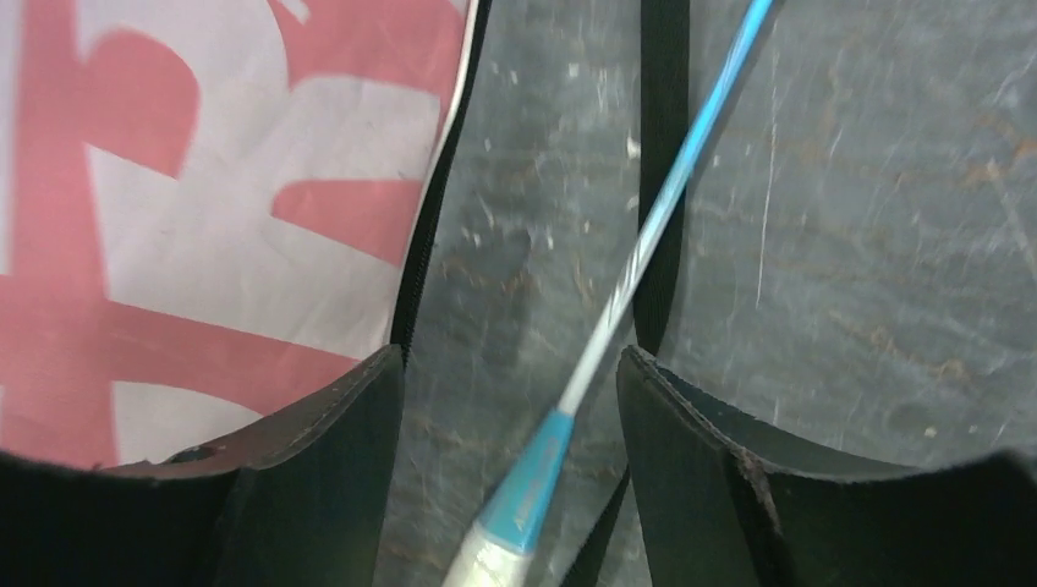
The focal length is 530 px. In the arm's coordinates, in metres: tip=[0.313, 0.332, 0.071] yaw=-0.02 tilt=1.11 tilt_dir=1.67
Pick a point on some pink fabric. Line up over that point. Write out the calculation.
Pink fabric: at (135, 180)
Spot straight below the gripper: (545, 370)
Error right in the image ≈ -0.179 m
Error up in the image ≈ 0.082 m
Image right, in the arm's axes = (cos(yaw), sin(yaw)) = (cos(-0.02), sin(-0.02)) = (1.000, -0.020)
Image up, in the arm's axes = (-sin(yaw), cos(yaw)) = (0.020, 1.000)
Move = error right × image right + error up × image up = -0.179 × (1.000, -0.020) + 0.082 × (0.020, 1.000) = (-0.177, 0.086) m
Goal = tip + move = (0.313, 0.332) + (-0.177, 0.086) = (0.136, 0.418) m
Distance to move = √((-0.177)² + 0.086²) = 0.197 m
Lined up before the move (within 0.02 m)? 0.197 ≥ 0.02, so no
